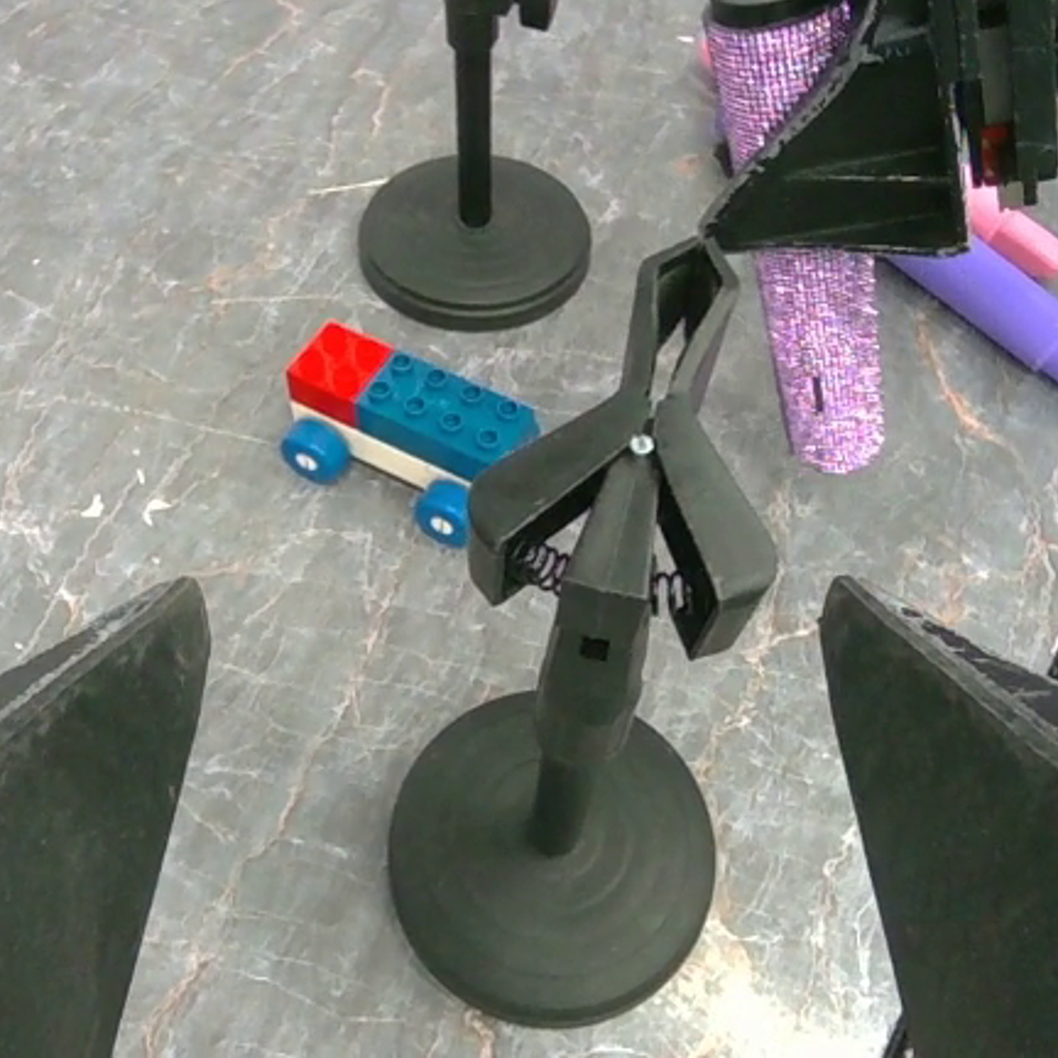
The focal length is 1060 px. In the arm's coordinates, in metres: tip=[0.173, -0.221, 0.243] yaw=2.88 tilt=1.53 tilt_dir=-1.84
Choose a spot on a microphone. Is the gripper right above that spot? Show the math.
Microphone: pixel (782, 40)
Going straight down, the gripper lands at: (496, 966)
Gap right in the image ≈ 0.074 m
Gap up in the image ≈ 0.192 m
Image right, in the arm's axes = (cos(yaw), sin(yaw)) = (cos(2.88), sin(2.88)) = (-0.966, 0.259)
Image up, in the arm's axes = (-sin(yaw), cos(yaw)) = (-0.259, -0.966)
Move = gap right * image right + gap up * image up = 0.074 * (-0.966, 0.259) + 0.192 * (-0.259, -0.966) = (-0.121, -0.166) m
Goal = tip + move = (0.173, -0.221) + (-0.121, -0.166) = (0.052, -0.387) m
Distance to move = sqrt((-0.121)^2 + (-0.166)^2) = 0.205 m
Lined up (within 0.02 m)? 0.205 >= 0.02, so no
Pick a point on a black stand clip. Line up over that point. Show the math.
Black stand clip: pixel (552, 831)
Going straight down, the gripper lands at: (496, 966)
Gap right in the image ≈ 0.017 m
Gap up in the image ≈ 0.033 m
Image right, in the arm's axes = (cos(yaw), sin(yaw)) = (cos(2.88), sin(2.88)) = (-0.966, 0.259)
Image up, in the arm's axes = (-sin(yaw), cos(yaw)) = (-0.259, -0.966)
Move = gap right * image right + gap up * image up = 0.017 * (-0.966, 0.259) + 0.033 * (-0.259, -0.966) = (-0.025, -0.027) m
Goal = tip + move = (0.173, -0.221) + (-0.025, -0.027) = (0.148, -0.248) m
Distance to move = sqrt((-0.025)^2 + (-0.027)^2) = 0.037 m
Lined up to begin with (within 0.02 m)? 0.037 >= 0.02, so no
